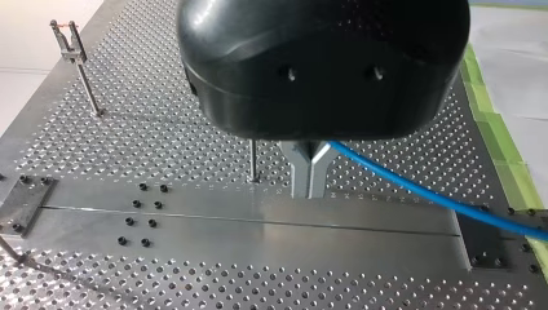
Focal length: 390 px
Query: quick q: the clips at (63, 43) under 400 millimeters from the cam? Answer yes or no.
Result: No.
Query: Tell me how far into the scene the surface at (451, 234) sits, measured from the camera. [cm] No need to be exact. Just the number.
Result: 53
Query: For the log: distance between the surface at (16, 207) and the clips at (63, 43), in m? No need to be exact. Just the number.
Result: 0.24
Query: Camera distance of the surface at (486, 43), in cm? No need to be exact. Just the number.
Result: 87
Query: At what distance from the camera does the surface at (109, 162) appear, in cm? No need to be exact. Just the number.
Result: 61
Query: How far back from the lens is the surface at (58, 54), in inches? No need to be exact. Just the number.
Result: 32
